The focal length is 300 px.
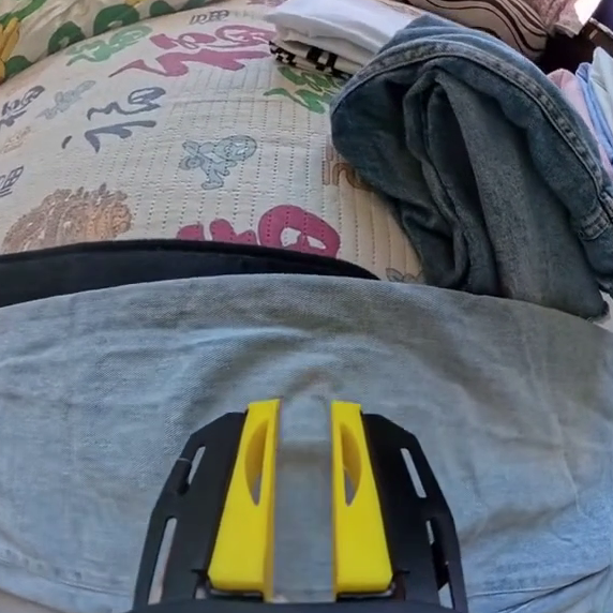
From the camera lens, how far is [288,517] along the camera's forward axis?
0.169 meters

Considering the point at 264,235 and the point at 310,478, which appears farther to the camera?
the point at 264,235

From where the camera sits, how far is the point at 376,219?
0.276 meters

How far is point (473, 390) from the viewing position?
0.222 meters

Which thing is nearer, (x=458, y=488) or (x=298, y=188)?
(x=458, y=488)

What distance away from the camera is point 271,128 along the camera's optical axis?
0.297 meters

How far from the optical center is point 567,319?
25.6 centimetres

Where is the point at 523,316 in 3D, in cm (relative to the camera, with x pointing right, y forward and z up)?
(19.8, 23.8, 0.3)

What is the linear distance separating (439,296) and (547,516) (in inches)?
9.55

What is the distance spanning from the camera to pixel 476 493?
0.190 m

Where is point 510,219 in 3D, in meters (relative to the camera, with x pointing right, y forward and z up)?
(0.163, 0.215, 0.082)

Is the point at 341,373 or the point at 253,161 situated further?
the point at 253,161

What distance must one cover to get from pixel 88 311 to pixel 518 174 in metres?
0.356

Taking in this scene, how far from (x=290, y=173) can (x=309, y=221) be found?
2.26 inches

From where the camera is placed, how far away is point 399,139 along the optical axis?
250 millimetres

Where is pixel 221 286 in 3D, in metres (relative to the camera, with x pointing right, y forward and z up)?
(-0.061, 0.217, 0.016)

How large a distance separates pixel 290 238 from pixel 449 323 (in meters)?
0.146

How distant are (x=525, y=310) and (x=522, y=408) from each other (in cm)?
9.1

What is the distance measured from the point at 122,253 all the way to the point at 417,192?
0.836 ft

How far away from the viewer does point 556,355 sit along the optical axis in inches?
9.72

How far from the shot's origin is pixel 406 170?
0.844ft
